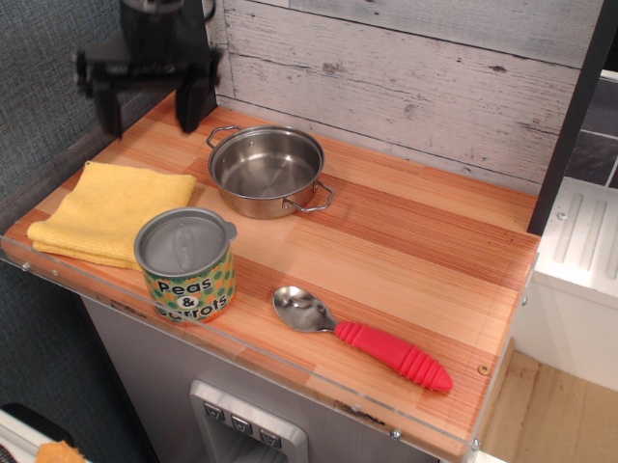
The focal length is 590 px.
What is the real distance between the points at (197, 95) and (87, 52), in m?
0.079
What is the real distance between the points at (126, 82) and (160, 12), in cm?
6.7
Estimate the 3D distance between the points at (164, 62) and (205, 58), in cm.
3.0
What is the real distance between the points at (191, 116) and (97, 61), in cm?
8.0
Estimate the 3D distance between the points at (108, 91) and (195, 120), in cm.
7.0
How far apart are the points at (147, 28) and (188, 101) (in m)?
0.066
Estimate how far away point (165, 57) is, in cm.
39.9
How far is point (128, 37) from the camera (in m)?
0.392
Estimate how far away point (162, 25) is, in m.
0.380
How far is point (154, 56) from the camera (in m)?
0.395
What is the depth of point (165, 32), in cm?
38.5
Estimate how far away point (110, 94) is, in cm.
40.1
